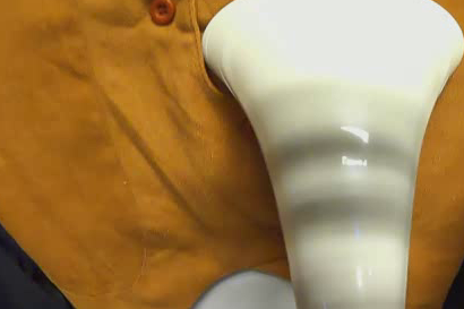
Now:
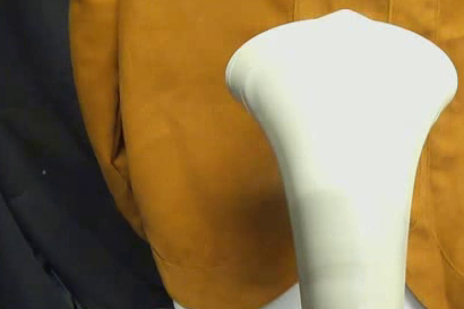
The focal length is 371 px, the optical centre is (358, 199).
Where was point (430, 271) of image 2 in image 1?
hidden
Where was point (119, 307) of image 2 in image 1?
hidden
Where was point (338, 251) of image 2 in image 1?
moved
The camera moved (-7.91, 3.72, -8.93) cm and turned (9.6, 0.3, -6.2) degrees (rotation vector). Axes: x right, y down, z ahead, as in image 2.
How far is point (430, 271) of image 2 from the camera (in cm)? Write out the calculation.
Same point in image 1: hidden, so can't triangulate
Estimated depth ≈ 32.5 cm
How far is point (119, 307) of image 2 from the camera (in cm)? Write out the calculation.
Same point in image 1: hidden, so can't triangulate
Estimated depth ≈ 104.2 cm
